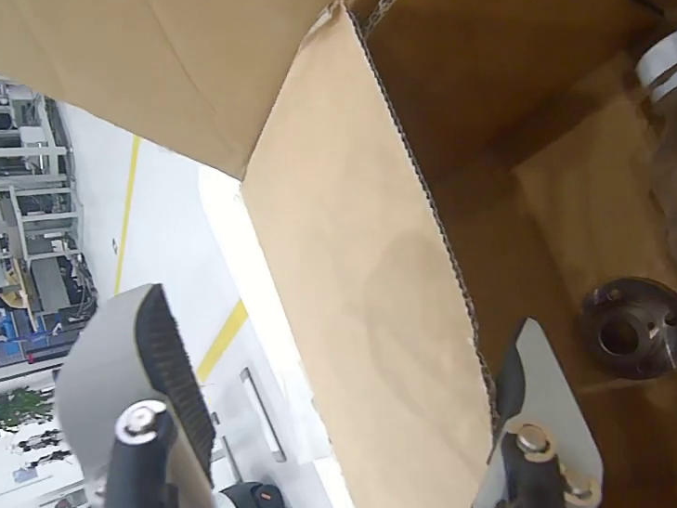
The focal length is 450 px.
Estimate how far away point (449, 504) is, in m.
0.156
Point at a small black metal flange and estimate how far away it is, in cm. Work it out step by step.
Pixel: (638, 324)
Edges: (637, 278), (637, 380)
Size in the image = 380 - 278 = 102 px
Physical size ≈ 5.3 cm
Distance = focal length * physical size / size in the image = 450 * 5.3 / 102 = 23.4 cm
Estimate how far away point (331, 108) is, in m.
0.159
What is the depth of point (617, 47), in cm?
20.4
